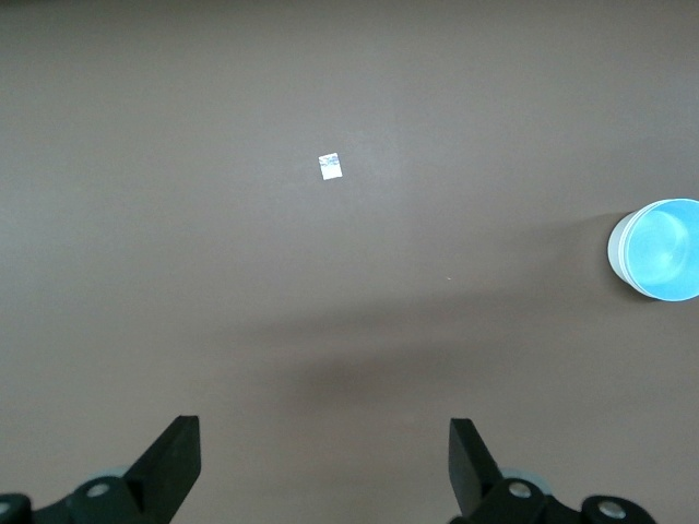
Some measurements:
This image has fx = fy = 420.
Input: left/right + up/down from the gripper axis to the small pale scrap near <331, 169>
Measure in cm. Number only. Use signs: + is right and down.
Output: -1.8, -15.2
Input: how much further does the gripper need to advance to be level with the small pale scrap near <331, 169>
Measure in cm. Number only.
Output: 38.7
